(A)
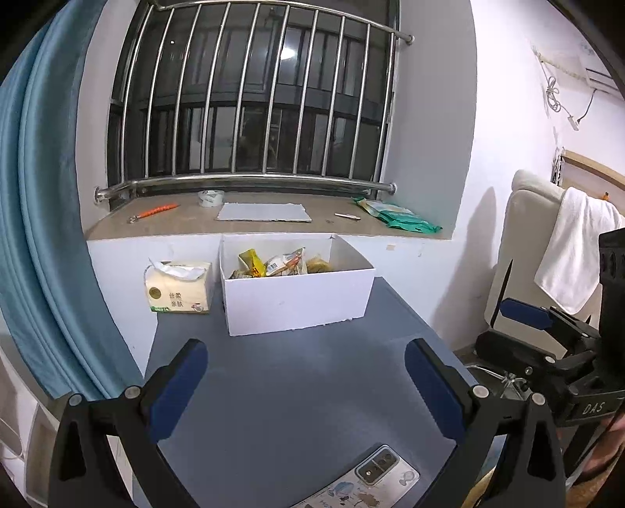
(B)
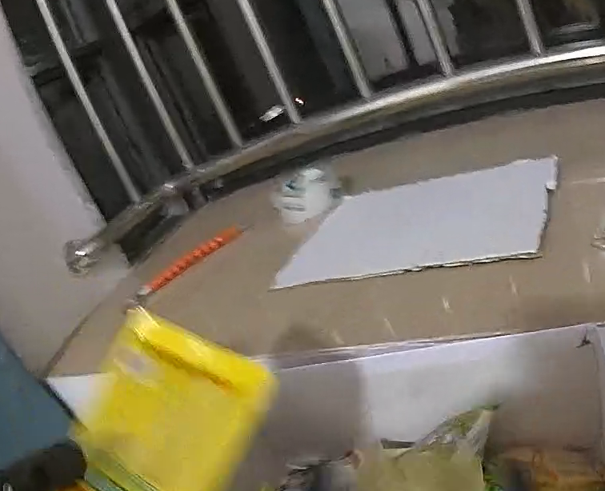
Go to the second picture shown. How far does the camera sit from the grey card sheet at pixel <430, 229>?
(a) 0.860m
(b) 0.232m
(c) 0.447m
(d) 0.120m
(c) 0.447m
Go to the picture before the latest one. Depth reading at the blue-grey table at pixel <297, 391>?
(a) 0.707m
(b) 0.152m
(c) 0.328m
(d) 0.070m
(c) 0.328m
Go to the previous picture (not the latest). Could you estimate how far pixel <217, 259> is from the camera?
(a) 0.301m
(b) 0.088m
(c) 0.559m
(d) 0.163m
(c) 0.559m
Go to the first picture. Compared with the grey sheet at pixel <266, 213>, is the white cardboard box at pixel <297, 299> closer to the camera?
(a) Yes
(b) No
(a) Yes
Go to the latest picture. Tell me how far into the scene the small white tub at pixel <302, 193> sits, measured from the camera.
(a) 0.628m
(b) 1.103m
(a) 0.628m
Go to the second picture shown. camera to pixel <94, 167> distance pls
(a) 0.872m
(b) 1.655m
(a) 0.872m
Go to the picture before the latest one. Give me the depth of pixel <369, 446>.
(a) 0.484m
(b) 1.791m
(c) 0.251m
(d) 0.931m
(c) 0.251m
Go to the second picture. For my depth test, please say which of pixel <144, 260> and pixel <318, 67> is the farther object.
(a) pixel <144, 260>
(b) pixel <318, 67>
(a) pixel <144, 260>
